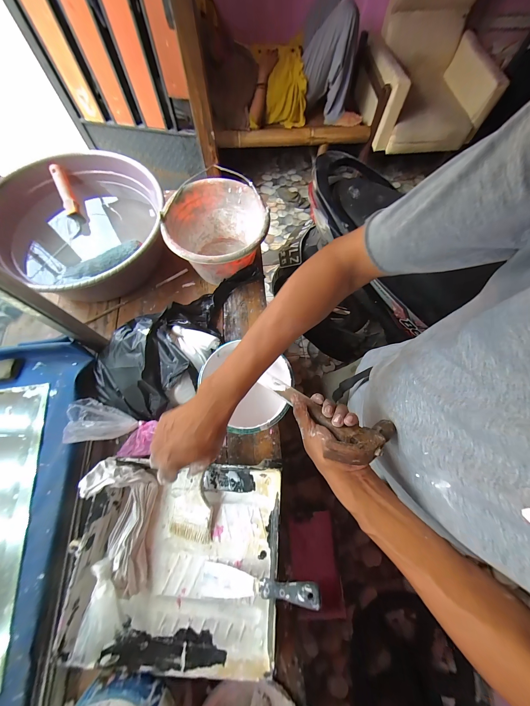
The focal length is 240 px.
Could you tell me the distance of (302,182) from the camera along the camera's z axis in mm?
1951

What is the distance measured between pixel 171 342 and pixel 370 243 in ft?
1.414

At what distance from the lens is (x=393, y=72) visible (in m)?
1.421

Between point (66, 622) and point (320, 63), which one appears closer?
point (66, 622)

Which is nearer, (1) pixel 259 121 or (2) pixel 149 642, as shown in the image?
(2) pixel 149 642

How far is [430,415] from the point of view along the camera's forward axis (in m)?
0.270

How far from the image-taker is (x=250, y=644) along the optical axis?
1.341 feet

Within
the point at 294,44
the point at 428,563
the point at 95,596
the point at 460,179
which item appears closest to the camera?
the point at 460,179

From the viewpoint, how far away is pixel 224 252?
2.378 ft

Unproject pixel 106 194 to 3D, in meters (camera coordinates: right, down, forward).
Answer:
(-0.463, -0.464, 0.705)

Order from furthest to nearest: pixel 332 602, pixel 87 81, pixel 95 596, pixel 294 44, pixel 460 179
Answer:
pixel 294 44, pixel 87 81, pixel 332 602, pixel 95 596, pixel 460 179

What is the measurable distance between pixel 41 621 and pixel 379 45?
2.873 metres

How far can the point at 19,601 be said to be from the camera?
1.343ft

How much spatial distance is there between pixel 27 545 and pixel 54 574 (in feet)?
0.230

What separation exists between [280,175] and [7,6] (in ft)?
5.004

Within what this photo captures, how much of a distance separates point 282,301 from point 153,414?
0.384 meters

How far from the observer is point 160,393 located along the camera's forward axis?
0.492 meters

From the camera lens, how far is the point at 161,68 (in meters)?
1.067

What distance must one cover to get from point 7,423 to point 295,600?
3.705 ft

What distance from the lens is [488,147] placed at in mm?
173

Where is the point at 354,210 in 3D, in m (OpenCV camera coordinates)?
(0.249, -0.399, 0.675)

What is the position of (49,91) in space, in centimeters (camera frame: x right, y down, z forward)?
(-109.2, -132.3, 122.3)

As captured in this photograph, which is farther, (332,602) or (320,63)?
(320,63)
